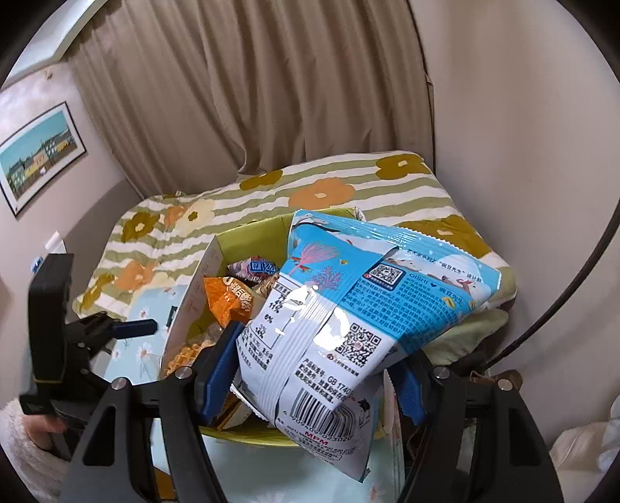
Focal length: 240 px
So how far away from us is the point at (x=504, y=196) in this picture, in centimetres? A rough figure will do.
57 centimetres

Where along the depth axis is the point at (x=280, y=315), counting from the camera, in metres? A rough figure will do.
0.09 metres

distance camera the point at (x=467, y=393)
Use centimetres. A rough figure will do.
6 centimetres

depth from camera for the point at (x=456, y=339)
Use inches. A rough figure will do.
20 inches

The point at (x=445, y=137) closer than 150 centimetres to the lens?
Yes

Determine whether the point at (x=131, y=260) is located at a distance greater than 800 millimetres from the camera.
Yes

